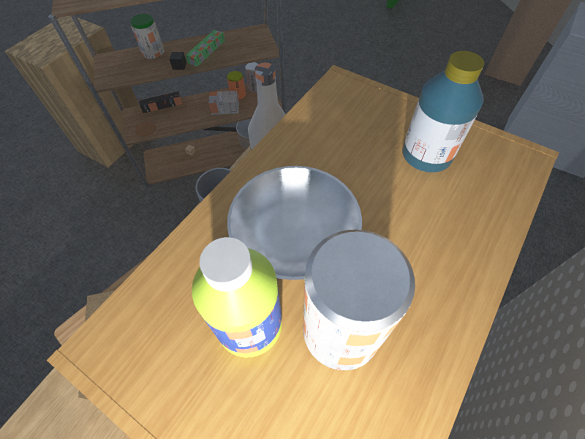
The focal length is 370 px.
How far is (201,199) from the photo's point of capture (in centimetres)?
69.2

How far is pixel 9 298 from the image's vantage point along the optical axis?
5.101ft

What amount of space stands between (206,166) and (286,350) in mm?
1702

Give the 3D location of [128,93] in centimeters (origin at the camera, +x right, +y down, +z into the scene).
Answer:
(-81.3, -62.5, 183.3)

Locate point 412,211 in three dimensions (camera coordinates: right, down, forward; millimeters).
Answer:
(126, -8, 388)

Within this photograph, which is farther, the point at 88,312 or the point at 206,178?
the point at 206,178

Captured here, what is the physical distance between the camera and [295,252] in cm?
36.0

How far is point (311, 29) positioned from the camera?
2.573m

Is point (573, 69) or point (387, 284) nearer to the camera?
point (387, 284)

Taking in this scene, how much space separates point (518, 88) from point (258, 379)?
8.272 ft

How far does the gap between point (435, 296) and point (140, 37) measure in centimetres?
148.2

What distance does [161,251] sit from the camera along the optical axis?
36.8 centimetres

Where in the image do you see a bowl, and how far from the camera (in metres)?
(291,215), 0.384 metres

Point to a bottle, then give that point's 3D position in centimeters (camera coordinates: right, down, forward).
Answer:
(238, 297), at (-3.3, 4.8, 22.9)

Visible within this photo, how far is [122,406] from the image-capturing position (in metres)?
0.294

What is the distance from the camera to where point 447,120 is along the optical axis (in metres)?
0.353

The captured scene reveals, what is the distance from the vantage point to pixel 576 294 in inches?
25.51

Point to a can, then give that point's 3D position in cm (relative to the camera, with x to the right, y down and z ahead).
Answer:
(354, 296), at (3.5, 4.4, 21.3)

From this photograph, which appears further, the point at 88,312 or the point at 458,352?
the point at 88,312

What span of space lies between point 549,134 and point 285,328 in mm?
1962
